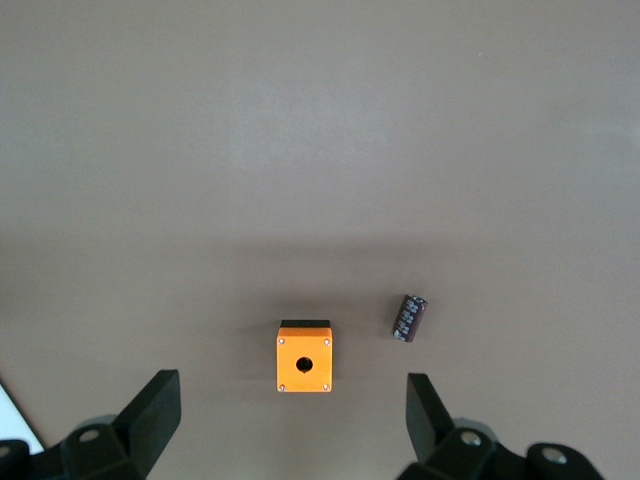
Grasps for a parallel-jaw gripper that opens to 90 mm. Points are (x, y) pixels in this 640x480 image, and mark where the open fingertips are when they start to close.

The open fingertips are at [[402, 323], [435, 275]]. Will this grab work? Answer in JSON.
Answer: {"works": false, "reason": "finger_hits_object"}

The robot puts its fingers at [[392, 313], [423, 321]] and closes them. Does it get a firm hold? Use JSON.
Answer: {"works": true}

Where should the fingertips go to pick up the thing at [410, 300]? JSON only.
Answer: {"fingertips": [[392, 310], [424, 321]]}

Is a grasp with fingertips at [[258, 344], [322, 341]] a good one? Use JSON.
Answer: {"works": false, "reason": "finger_hits_object"}

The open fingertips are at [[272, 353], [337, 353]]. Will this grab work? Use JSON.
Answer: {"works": true}

